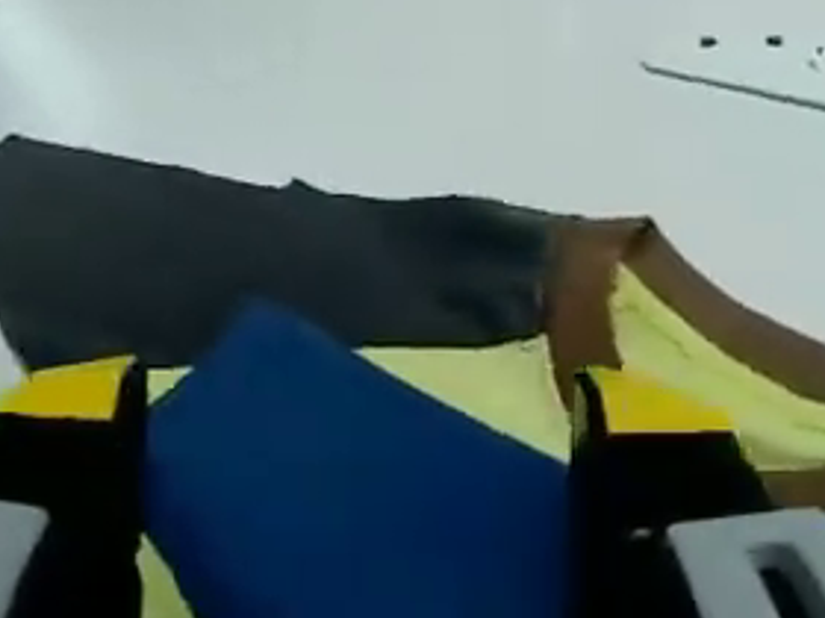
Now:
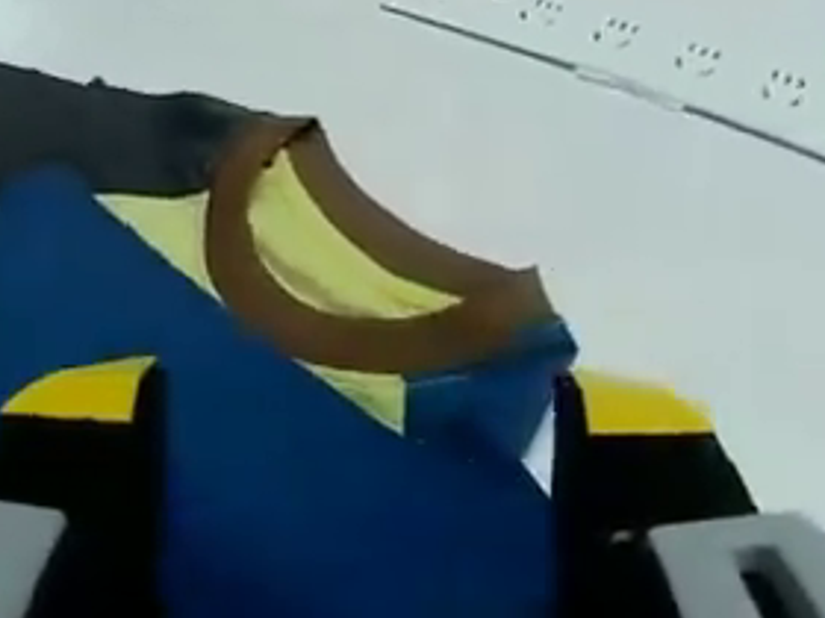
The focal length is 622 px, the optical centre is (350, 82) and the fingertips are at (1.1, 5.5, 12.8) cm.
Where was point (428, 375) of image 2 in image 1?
out of view
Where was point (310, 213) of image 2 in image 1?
[698, 344]
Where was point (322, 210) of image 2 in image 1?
[707, 337]
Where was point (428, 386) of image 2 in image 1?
out of view
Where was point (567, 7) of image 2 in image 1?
out of view
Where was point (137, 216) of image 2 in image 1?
[437, 377]
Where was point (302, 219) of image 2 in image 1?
[694, 355]
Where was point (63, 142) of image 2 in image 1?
[264, 269]
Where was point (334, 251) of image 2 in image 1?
[745, 388]
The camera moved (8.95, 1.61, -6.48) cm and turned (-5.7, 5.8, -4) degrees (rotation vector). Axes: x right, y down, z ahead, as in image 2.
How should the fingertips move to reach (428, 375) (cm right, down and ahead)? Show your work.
Same point in image 1: out of view, so can't triangulate
Estimated depth ≈ 15.6 cm
Right of the camera ≈ 2.1 cm
Down from the camera ≈ 8.0 cm
Offset = (right, down, depth) - fingertips = (2.1, 8.0, 15.6) - (1.1, 5.5, 12.8) = (1.0, 2.5, 2.8) cm
Is that point where the fingertips would close? no
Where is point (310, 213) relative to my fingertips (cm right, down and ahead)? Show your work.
Same point in image 1: (698, 344)
Lens distortion: too large to triangulate
Estimated depth ≈ 21.9 cm
Right of the camera = (x - centre x) * depth / focal length = (310 - 350) * 21.9 / 622 = -1.4 cm
Down from the camera = (y - centre y) * depth / focal length = (213 - 82) * 21.9 / 622 = 4.6 cm
Offset = (right, down, depth) - fingertips = (-1.4, 4.6, 21.9) - (1.1, 5.5, 12.8) = (-2.5, -0.9, 9.1) cm
Is that point where the fingertips would close? no
